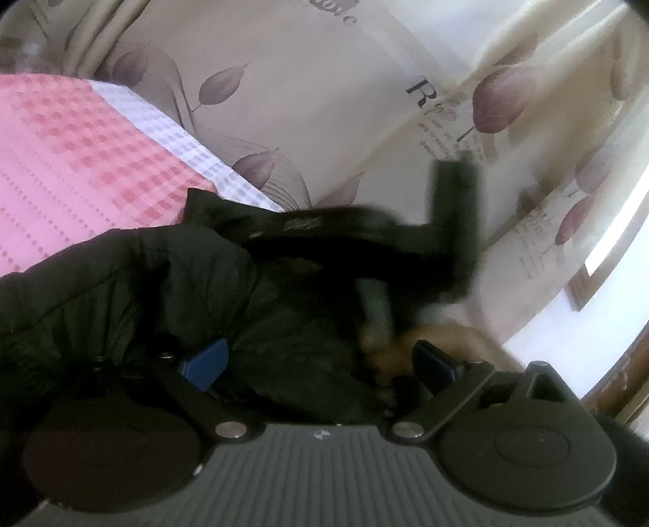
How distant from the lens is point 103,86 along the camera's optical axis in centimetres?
27.8

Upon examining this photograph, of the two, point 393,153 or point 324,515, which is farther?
point 393,153

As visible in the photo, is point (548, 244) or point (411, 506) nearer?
point (411, 506)

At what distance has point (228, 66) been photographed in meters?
0.365

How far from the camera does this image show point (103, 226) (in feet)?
0.515

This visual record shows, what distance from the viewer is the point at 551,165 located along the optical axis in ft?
1.289

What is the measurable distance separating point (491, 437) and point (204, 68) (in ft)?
1.697

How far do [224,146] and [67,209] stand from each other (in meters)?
0.331

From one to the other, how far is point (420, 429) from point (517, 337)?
690 mm

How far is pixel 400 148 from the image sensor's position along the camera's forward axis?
0.389m

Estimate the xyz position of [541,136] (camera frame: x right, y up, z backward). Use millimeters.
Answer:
(371, 229, -368)

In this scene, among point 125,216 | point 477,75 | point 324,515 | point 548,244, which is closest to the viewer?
point 324,515

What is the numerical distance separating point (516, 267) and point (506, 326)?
15.3 cm

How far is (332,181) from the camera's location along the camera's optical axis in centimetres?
44.5

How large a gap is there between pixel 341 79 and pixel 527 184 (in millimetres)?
356

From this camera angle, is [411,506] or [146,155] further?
[146,155]

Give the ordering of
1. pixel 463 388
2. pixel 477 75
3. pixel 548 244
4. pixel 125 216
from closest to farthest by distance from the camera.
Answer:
pixel 463 388 → pixel 125 216 → pixel 477 75 → pixel 548 244

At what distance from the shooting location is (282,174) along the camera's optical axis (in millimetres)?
446

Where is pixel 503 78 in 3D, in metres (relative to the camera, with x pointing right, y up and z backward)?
(0.256, 0.272, -0.298)

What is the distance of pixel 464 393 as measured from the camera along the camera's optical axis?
7.3 centimetres

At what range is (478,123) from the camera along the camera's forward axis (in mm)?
343

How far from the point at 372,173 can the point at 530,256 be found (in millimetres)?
324

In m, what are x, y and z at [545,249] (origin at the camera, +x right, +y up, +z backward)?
(0.407, 0.041, -0.436)
